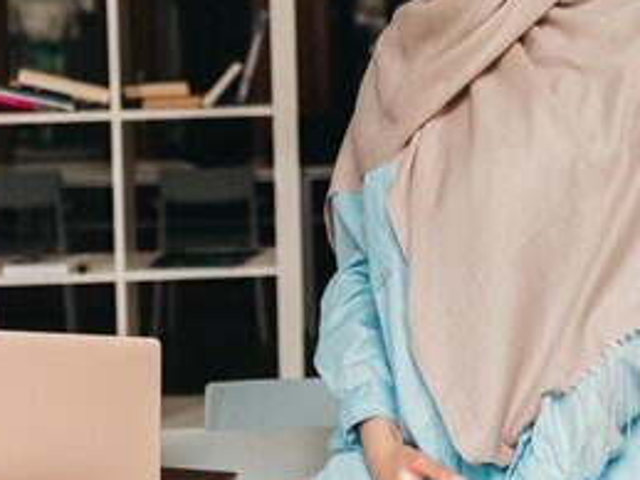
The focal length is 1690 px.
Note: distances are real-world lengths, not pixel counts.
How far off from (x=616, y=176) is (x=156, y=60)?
21.8ft

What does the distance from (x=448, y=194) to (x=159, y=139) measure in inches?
259

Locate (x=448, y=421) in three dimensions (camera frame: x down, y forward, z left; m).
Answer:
(0.22, 2.06, -0.16)

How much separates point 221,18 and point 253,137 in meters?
0.63

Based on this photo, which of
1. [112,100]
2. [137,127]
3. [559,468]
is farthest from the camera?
[137,127]

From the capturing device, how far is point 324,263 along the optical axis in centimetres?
849

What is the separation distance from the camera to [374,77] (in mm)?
2309

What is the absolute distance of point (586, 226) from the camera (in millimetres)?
2030

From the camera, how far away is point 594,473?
79.2 inches

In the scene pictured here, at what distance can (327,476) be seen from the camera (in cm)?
219

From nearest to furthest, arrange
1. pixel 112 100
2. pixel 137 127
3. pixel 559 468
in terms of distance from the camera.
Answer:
pixel 559 468
pixel 112 100
pixel 137 127

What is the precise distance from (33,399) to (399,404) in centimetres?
57

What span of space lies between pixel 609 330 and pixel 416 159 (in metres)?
0.34

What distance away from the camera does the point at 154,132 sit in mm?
8616

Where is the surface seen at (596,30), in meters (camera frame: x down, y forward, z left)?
(-0.26, 2.08, -0.34)

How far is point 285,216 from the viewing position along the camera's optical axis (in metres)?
4.40

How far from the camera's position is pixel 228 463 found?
2.69 metres

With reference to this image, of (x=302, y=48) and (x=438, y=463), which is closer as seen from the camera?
(x=438, y=463)

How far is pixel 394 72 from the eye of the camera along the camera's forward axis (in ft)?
7.40

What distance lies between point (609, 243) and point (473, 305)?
0.61 feet

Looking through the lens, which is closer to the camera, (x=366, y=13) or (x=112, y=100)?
(x=112, y=100)

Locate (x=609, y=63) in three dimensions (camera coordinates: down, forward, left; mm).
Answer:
(-217, 2053, -355)

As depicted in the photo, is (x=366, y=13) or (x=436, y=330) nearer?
(x=436, y=330)
